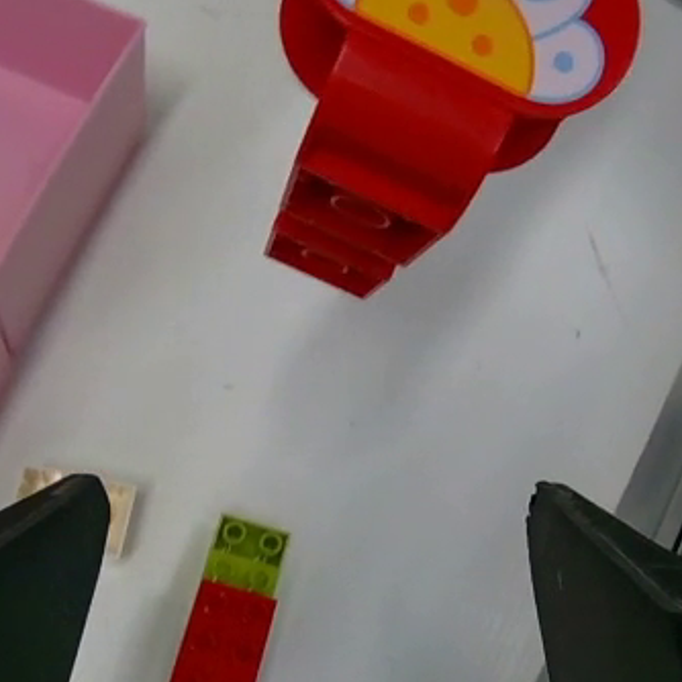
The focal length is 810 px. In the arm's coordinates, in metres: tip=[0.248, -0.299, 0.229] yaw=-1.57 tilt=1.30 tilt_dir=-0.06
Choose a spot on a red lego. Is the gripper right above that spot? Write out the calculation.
Red lego: pixel (213, 678)
Where the gripper would land: (224, 634)
Offset right in the image ≈ -0.003 m
Offset up in the image ≈ -0.017 m
Image right, in the arm's axes = (cos(yaw), sin(yaw)) = (cos(-1.57), sin(-1.57)) = (0.001, -1.000)
Image up, in the arm's axes = (-sin(yaw), cos(yaw)) = (1.000, 0.001)
Move = offset right × image right + offset up × image up = -0.003 × (0.001, -1.000) + (-0.017) × (1.000, 0.001) = (-0.017, 0.003) m
Target = tip + move = (0.248, -0.299) + (-0.017, 0.003) = (0.231, -0.296) m
Distance to move = √((-0.017)² + 0.003²) = 0.017 m
Lined up (within 0.02 m)? 0.017 < 0.02, so yes
